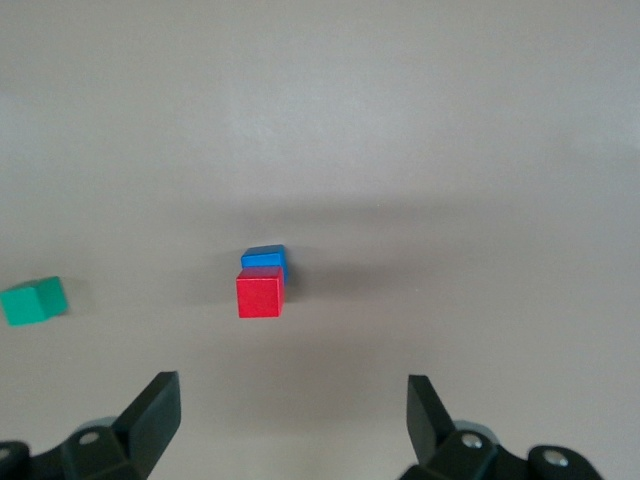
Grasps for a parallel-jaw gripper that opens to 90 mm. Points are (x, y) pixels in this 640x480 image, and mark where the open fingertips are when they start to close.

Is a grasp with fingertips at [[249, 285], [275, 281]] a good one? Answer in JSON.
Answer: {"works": false, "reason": "too_narrow"}

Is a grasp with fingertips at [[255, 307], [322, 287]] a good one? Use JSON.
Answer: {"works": false, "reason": "finger_hits_object"}

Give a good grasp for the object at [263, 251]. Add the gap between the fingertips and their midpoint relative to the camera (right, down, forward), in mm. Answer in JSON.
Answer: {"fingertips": [[234, 286], [291, 280]], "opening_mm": 70, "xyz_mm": [-73, 51, 474]}

